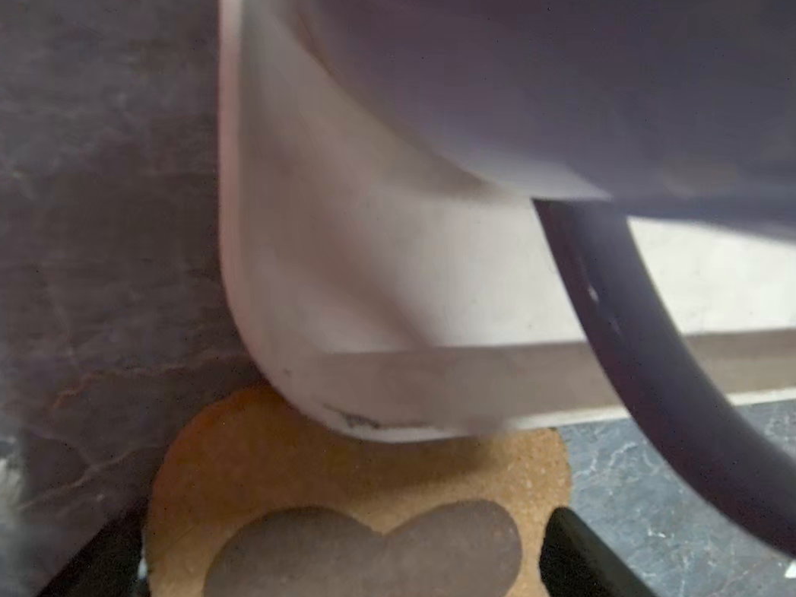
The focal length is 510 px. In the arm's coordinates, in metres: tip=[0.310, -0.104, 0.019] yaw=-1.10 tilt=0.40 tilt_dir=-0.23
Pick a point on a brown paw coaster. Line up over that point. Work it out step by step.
Brown paw coaster: pixel (344, 560)
Spot straight below the gripper: (327, 517)
Gap right in the image ≈ 0.003 m
Gap up in the image ≈ -0.009 m
Image right, in the arm's axes = (cos(yaw), sin(yaw)) = (cos(-1.10), sin(-1.10)) = (0.454, -0.891)
Image up, in the arm's axes = (-sin(yaw), cos(yaw)) = (0.891, 0.454)
Move = gap right × image right + gap up × image up = 0.003 × (0.454, -0.891) + (-0.009) × (0.891, 0.454) = (-0.007, -0.007) m
Target = tip + move = (0.310, -0.104) + (-0.007, -0.007) = (0.303, -0.111) m
Length of the move = √((-0.007)² + (-0.007)²) = 0.010 m
Lined up already (within 0.02 m)? 0.010 < 0.02, so yes
